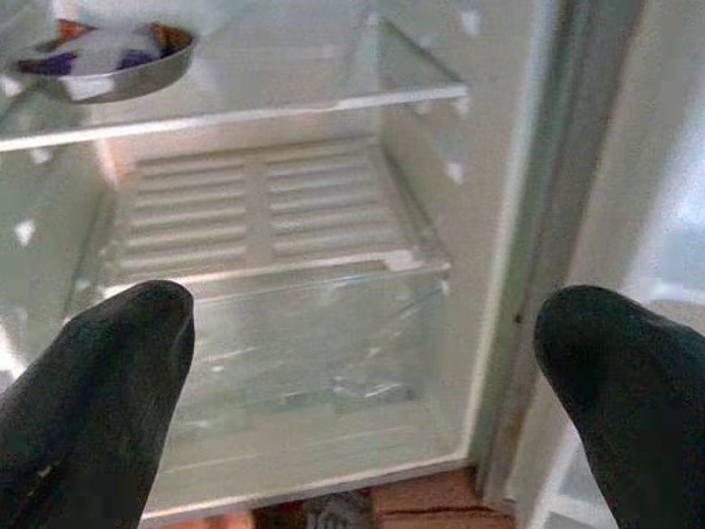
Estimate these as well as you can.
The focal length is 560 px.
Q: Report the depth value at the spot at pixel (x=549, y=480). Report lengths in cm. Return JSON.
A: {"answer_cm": 42}
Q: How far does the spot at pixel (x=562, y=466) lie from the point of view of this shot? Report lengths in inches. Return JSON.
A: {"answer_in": 16}
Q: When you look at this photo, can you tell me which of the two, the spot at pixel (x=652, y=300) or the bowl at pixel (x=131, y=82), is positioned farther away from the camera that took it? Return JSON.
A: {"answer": "bowl at pixel (x=131, y=82)"}
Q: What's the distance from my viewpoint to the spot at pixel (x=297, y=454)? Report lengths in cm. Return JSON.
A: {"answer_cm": 64}
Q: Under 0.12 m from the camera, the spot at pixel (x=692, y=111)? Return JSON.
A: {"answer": false}
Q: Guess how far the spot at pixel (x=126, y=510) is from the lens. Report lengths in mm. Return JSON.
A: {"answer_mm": 74}
